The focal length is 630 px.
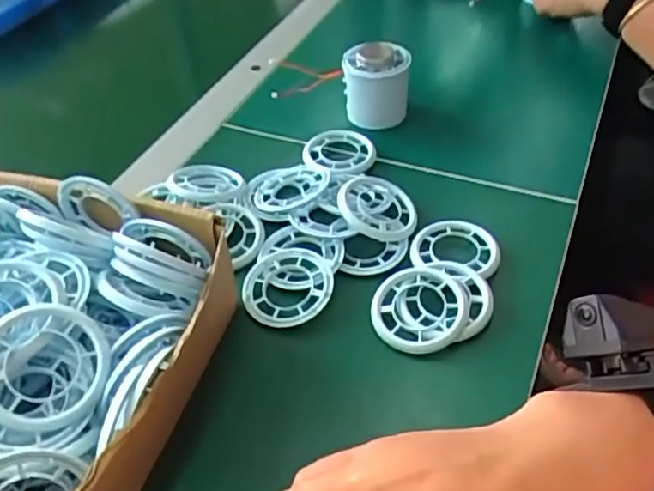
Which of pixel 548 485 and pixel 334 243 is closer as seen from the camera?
pixel 548 485

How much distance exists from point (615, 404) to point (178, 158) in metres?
0.656

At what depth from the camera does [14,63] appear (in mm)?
888

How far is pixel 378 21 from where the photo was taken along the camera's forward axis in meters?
0.650

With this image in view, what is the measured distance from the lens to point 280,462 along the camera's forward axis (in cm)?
35.4

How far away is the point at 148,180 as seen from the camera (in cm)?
87.4

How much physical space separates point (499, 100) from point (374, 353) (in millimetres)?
411

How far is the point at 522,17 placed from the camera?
0.704 m

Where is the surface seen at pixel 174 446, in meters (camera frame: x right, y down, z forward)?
(-0.084, 0.111, 0.345)

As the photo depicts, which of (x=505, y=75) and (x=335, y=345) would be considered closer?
(x=335, y=345)

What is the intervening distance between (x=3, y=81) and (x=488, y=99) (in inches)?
27.64

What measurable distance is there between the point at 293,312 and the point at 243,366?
45 millimetres

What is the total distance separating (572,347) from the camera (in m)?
0.296

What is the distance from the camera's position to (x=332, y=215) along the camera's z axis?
0.434m

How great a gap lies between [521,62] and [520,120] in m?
0.068

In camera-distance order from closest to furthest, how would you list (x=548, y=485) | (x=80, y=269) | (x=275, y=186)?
(x=548, y=485), (x=80, y=269), (x=275, y=186)

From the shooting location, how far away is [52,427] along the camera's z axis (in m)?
0.281

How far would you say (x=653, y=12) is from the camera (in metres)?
0.521

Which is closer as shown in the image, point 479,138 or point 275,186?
point 275,186

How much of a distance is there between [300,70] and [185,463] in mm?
325

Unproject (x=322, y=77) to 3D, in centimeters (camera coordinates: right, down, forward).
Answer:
(-0.4, -14.0, 52.0)

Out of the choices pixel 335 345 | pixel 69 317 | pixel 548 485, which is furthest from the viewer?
pixel 335 345

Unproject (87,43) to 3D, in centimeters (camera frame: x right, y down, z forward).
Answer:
(-34.0, -28.6, 88.6)
